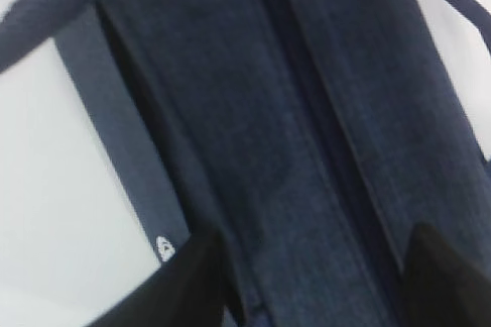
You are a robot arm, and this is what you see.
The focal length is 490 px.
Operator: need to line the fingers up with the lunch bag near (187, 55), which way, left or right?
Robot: left
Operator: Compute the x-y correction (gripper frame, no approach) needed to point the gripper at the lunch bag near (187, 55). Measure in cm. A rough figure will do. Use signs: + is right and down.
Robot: (-4, -5)
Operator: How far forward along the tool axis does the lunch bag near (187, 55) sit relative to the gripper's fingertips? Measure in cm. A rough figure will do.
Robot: 3
